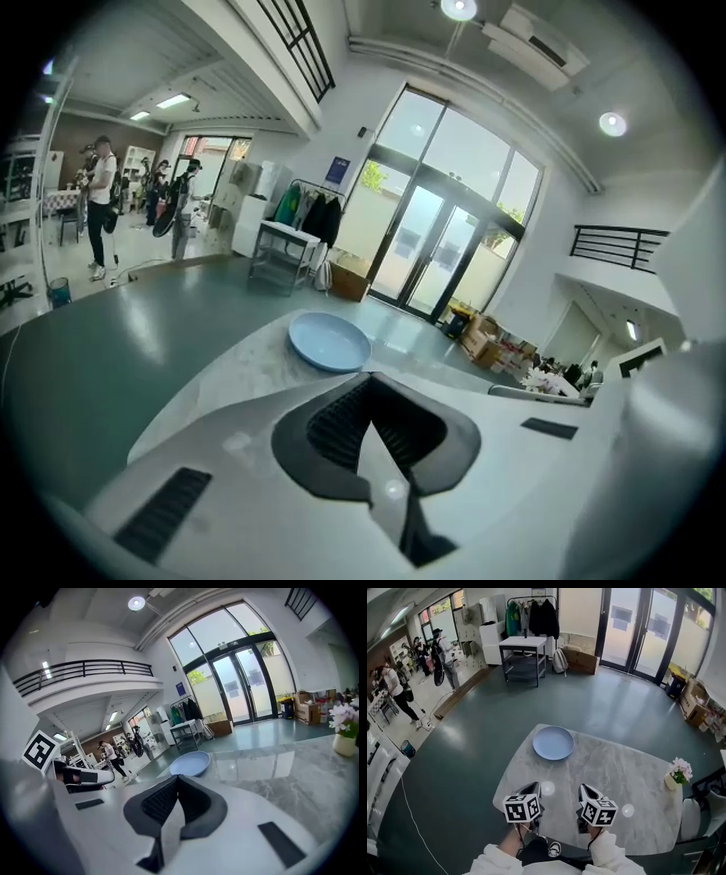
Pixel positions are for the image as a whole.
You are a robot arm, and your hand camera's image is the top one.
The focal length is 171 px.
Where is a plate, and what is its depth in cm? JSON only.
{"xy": [329, 340], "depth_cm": 49.7}
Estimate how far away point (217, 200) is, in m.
2.221
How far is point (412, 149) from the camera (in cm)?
247.9
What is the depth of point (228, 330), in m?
1.092
